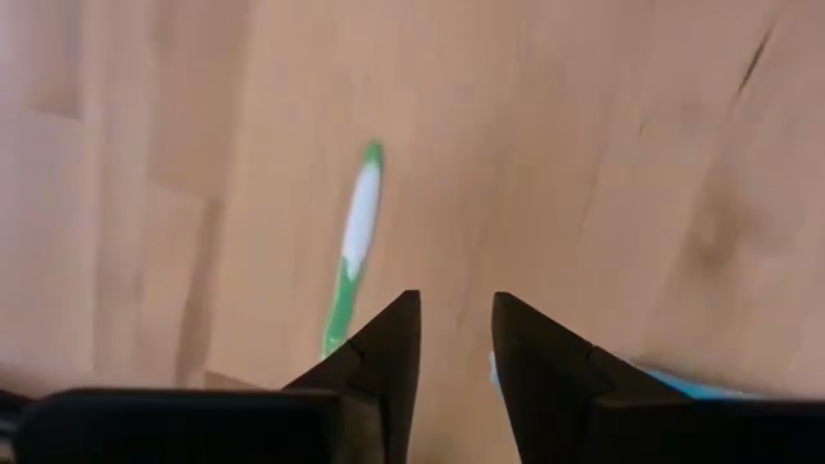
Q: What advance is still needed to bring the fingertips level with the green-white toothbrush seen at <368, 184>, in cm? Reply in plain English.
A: To be level with the green-white toothbrush seen at <368, 184>, the gripper must still advance 11.8 cm.
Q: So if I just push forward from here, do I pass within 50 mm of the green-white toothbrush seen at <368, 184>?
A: yep
